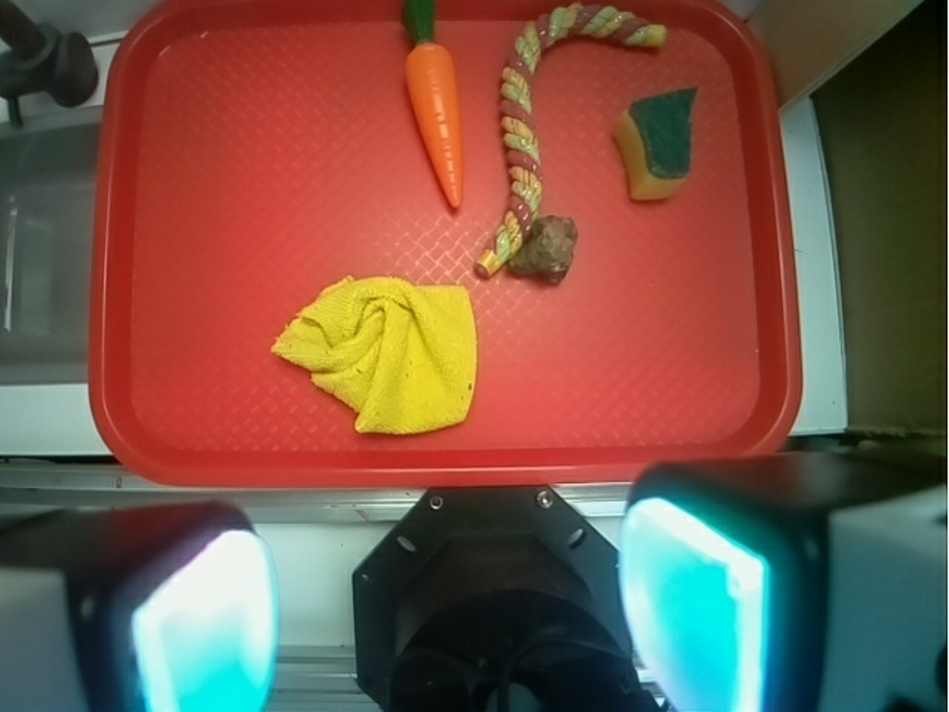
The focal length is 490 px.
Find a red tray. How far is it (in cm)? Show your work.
Location: (224, 447)
Edges: (95, 243), (789, 243)
Size in pixels = 789 − 95 = 694 px
Real size ≈ 40.5 cm
Depth = focal length × real size ÷ size in pixels = 490 × 40.5 ÷ 694 = 28.6 cm
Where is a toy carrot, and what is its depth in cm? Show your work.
Location: (433, 111)
Edges: (412, 108), (458, 101)
Size in pixels = √((458 − 412)² + (108 − 101)²) = 47 px
Real size ≈ 2.6 cm
Depth = focal length × real size ÷ size in pixels = 490 × 2.6 ÷ 47 = 27.1 cm
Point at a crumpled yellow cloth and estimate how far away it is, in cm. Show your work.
Location: (389, 355)
Edges: (279, 356), (478, 356)
Size in pixels = 478 − 279 = 199 px
Real size ≈ 11.0 cm
Depth = focal length × real size ÷ size in pixels = 490 × 11.0 ÷ 199 = 27.1 cm
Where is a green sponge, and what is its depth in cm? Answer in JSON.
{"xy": [660, 141], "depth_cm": 26.3}
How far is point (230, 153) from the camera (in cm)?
28.8
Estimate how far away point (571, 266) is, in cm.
28.8
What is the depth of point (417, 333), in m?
0.27
